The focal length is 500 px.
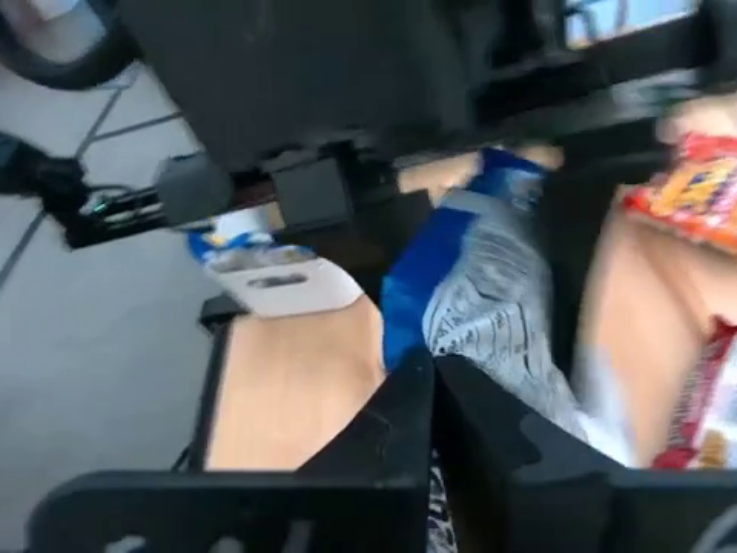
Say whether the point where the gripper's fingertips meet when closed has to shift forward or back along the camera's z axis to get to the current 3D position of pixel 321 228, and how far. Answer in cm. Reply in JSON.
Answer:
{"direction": "forward", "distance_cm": 3.4}

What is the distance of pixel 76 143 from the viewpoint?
2951 mm

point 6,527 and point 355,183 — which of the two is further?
point 6,527

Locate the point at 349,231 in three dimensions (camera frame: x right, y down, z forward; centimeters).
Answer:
(-0.5, -1.3, 14.2)

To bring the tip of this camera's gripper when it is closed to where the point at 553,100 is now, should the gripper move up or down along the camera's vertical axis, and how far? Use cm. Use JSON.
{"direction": "up", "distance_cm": 6.2}

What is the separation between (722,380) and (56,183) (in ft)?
2.34

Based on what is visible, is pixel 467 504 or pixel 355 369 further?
pixel 355 369

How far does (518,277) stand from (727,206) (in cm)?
37.4

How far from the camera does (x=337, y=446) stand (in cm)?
6.4

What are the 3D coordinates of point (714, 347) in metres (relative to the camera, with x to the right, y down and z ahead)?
(0.252, 0.052, 0.350)

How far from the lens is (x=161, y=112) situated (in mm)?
2885

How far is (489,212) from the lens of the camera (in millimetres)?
138

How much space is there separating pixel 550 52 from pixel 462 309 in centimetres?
6.4

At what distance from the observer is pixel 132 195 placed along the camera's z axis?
69.6 centimetres

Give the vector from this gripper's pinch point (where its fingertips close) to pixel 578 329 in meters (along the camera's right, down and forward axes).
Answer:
(0.043, -0.005, 0.026)

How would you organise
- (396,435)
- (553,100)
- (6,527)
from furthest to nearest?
(6,527) → (553,100) → (396,435)

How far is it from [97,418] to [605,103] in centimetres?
176.3

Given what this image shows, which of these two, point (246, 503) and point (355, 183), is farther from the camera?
point (355, 183)

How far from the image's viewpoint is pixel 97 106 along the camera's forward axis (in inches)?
126.83

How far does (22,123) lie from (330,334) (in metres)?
3.88

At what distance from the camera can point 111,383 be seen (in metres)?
1.64

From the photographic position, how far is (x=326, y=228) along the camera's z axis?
0.14 meters

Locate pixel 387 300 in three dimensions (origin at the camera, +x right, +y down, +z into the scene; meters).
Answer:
(0.005, 0.006, 0.126)

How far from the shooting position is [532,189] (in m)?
0.14

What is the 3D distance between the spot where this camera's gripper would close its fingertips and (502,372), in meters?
0.02

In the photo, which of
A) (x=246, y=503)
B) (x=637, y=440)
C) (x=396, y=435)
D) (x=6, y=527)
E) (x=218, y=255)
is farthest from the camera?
(x=6, y=527)

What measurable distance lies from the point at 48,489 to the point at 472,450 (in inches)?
69.17
